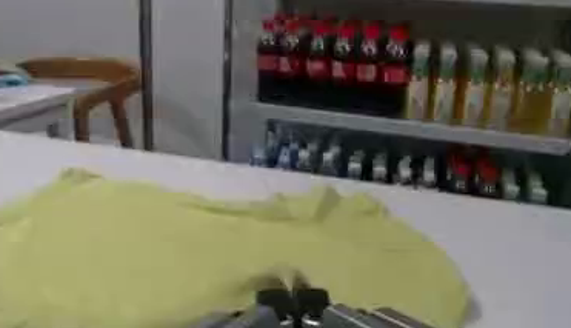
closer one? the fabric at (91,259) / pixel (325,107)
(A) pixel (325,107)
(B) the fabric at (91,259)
B
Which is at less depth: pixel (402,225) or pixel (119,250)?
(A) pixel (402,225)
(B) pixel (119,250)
B
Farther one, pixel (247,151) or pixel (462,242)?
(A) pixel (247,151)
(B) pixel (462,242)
A
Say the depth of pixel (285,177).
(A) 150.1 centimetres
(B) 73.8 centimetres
B
